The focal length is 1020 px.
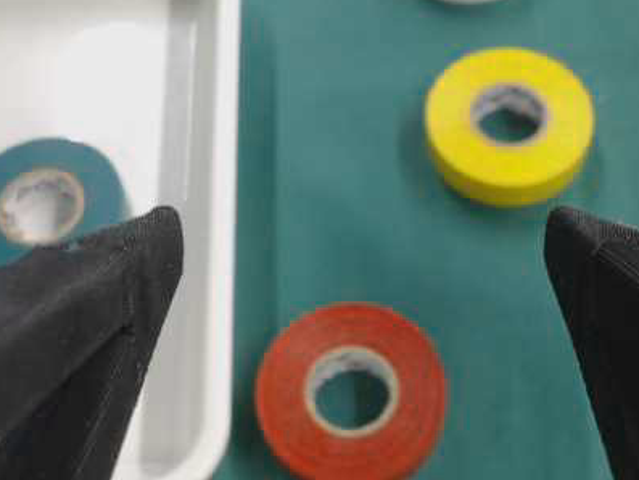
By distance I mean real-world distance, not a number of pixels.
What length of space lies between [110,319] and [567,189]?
0.356 meters

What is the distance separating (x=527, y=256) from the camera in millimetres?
446

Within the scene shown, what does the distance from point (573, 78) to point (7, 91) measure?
0.274m

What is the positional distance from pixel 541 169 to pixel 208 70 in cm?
16.2

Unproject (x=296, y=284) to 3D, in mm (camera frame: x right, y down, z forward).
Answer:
(-9, 19, 448)

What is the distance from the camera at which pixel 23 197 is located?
464 millimetres

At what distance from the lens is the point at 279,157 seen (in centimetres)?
48.0

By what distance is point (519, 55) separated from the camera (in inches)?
18.69

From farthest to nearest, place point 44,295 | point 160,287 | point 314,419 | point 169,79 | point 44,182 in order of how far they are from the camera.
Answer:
point 169,79 → point 44,182 → point 314,419 → point 160,287 → point 44,295

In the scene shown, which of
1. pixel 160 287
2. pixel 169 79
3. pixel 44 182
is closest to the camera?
pixel 160 287

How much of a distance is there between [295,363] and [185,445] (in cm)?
5.5

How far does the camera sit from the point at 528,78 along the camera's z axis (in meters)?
0.469

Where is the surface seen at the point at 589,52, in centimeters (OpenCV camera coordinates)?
(13.3, -9.2, 49.7)

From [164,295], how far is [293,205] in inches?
12.10

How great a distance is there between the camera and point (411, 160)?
47.4 centimetres

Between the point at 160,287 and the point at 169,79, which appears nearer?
the point at 160,287

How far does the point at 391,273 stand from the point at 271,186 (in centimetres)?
7.1

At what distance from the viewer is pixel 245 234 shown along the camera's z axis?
462mm

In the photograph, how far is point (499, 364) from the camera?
0.424 meters

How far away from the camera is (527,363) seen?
1.388ft

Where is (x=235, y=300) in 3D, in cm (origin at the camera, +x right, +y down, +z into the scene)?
(-3.6, 2.6, 44.6)

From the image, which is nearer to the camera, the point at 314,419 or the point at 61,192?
the point at 314,419

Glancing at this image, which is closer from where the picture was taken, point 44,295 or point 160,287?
point 44,295
